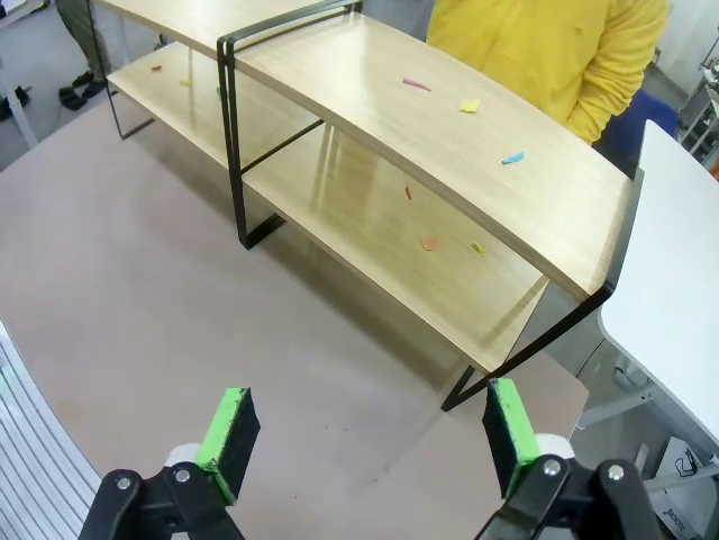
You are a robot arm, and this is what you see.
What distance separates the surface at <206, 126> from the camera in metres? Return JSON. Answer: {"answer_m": 0.547}
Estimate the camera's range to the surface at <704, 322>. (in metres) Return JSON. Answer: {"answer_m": 0.713}
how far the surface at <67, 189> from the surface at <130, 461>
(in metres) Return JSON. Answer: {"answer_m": 0.534}
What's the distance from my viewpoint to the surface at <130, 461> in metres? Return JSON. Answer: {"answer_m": 0.444}
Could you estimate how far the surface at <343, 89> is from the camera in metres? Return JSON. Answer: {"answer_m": 0.340}
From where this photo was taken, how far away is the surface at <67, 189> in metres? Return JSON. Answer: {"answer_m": 0.639}
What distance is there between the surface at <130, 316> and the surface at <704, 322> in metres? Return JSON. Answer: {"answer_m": 1.182}
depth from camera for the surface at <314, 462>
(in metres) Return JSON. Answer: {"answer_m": 0.490}
